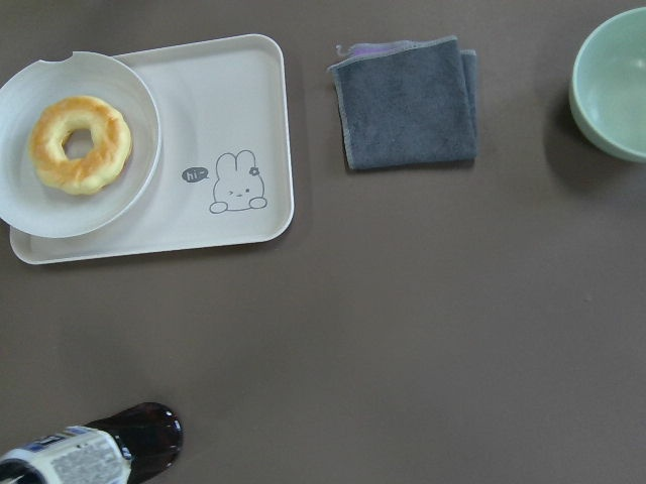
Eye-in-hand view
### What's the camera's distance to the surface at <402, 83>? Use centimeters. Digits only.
45.7

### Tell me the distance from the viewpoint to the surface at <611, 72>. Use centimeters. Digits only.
42.6

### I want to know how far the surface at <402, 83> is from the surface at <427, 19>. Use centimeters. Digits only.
7.6

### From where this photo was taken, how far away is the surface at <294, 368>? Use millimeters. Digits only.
439

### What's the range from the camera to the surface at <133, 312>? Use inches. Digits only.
18.6

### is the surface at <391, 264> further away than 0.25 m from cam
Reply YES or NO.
YES

